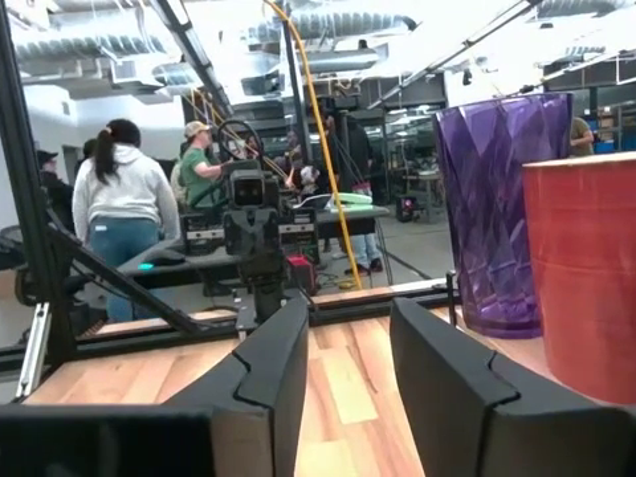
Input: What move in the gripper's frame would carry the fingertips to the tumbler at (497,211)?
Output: Go 11.0 centimeters right, 2.6 centimeters down and 18.0 centimeters forward.
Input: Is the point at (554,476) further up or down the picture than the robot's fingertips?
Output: In the picture, the point at (554,476) appears further down.
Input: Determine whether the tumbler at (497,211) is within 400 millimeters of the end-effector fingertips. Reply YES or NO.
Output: YES.
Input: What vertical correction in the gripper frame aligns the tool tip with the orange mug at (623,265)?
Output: The gripper should go 2.3 centimeters down.
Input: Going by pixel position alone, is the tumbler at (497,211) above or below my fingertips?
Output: In the image, the tumbler at (497,211) is above the fingertips.
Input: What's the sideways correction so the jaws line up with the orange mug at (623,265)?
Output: 12.9 centimeters right.
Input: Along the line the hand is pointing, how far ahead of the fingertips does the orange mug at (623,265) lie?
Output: Looks like 8.4 centimeters.
